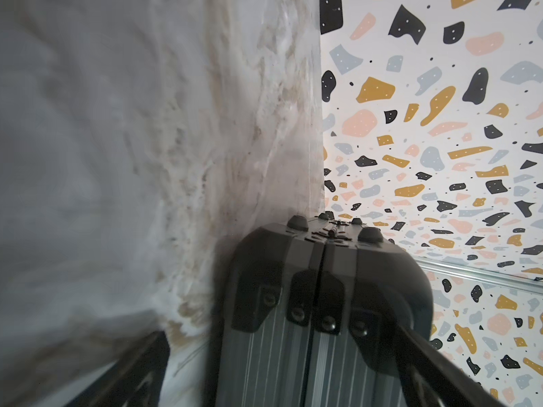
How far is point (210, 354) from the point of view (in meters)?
0.144

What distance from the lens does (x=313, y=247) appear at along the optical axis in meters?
0.125

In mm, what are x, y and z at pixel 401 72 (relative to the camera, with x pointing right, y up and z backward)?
(181, 169, -314)

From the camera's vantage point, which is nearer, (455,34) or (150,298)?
(150,298)

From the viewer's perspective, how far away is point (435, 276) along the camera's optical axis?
2.306 ft

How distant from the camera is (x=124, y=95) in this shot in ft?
0.235

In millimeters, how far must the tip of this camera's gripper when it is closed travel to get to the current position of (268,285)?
27

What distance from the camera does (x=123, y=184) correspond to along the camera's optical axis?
75 mm

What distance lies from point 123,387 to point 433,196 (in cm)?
58.3

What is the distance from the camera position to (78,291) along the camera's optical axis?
0.222 ft

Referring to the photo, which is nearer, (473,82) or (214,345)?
(214,345)

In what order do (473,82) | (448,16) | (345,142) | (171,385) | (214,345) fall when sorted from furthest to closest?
(345,142) > (473,82) > (448,16) > (214,345) > (171,385)

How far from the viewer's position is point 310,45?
0.238 meters

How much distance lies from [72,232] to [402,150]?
0.474 meters

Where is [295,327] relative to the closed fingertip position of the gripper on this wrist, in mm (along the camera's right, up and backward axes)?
(8, -5, -19)

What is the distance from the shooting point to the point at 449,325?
65.0cm

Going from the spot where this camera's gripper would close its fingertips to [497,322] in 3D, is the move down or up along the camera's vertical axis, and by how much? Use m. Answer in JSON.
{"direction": "down", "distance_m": 0.273}

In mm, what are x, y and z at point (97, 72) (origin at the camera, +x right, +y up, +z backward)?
(-46, 33, -65)

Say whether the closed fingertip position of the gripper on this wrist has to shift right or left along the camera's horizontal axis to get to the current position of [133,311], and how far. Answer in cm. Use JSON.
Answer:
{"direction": "left", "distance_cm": 5.5}

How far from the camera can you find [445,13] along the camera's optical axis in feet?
0.823

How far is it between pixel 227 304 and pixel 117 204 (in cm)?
8.0

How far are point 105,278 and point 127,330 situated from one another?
24 mm

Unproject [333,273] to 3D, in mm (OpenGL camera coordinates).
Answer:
(30, -32, -108)

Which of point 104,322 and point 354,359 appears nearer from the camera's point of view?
point 104,322

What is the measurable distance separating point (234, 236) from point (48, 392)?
0.321 feet

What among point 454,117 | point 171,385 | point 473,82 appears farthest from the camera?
point 454,117

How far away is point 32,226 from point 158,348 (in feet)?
0.187
